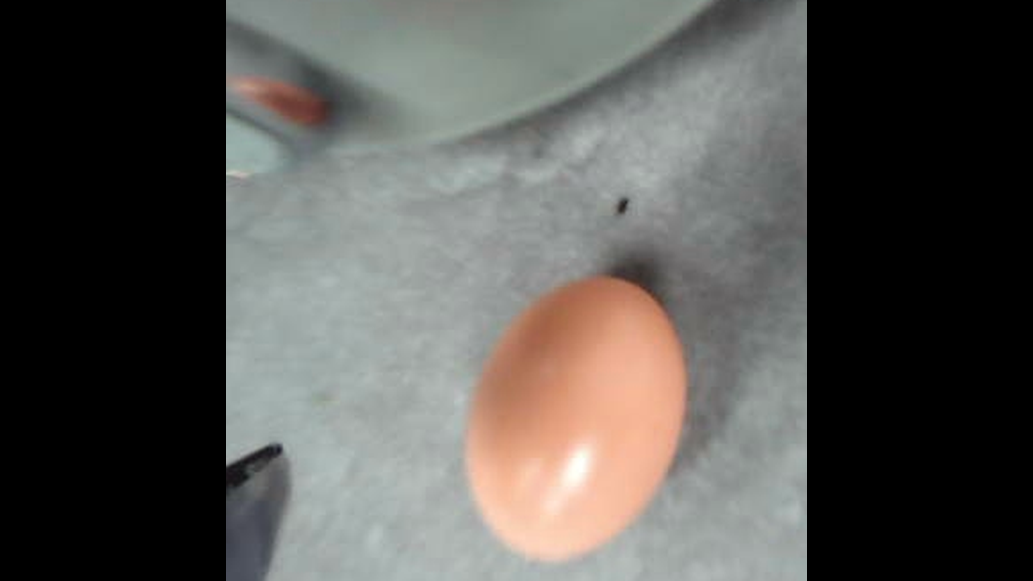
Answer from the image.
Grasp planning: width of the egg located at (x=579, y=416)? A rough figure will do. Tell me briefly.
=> Around 4 cm, I'd say.
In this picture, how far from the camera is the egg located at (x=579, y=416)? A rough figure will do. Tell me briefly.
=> 15 cm.
